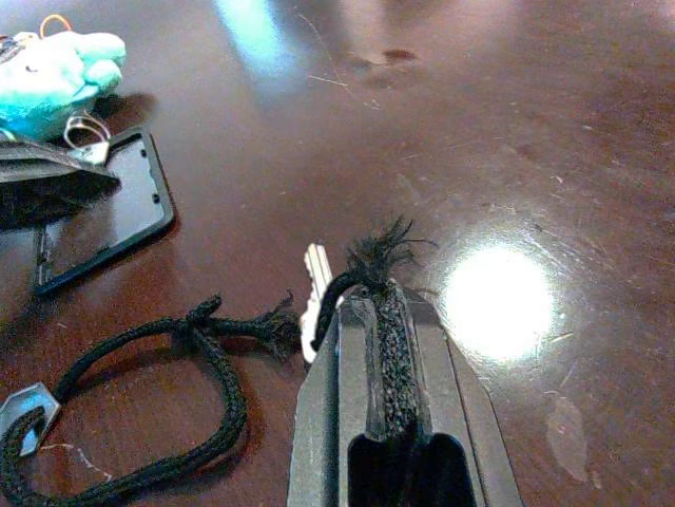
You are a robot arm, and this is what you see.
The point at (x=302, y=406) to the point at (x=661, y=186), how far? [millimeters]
139 mm
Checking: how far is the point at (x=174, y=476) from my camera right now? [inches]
4.6 in
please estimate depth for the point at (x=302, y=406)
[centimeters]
7.2 cm
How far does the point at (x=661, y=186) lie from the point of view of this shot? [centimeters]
13.9 cm
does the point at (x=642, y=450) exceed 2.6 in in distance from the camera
Yes
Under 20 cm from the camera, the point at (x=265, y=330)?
Yes
